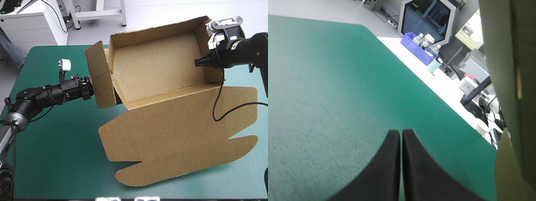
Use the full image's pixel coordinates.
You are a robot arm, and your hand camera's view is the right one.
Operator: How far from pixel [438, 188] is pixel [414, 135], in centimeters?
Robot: Around 4.0 cm.
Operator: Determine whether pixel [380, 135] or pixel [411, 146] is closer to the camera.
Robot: Pixel [411, 146].
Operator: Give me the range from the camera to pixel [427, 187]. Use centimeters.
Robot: Around 6.7 cm.
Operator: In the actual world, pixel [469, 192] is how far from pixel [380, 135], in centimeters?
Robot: Around 41.2 cm.
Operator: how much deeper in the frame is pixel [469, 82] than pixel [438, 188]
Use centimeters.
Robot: Around 99.9 cm.
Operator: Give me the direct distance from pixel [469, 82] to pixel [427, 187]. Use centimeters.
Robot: Around 105.6 cm.
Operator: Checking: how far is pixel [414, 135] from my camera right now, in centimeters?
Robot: Around 10.6 cm.
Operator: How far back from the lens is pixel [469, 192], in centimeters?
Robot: Around 6.5 cm.
